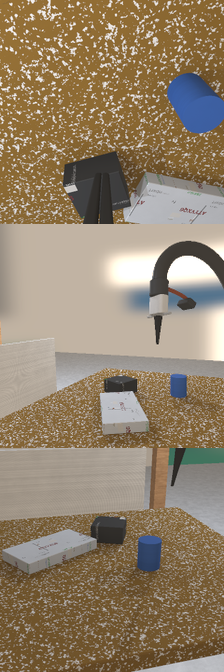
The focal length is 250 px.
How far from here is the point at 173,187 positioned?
0.369m

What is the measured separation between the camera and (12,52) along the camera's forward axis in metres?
0.267

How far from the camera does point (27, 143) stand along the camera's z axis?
12.97 inches

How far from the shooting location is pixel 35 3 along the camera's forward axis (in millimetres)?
245

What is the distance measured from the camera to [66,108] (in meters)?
0.307

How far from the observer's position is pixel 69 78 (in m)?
0.287

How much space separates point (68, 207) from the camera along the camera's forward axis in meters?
0.405

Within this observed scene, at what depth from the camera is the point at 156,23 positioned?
265 mm
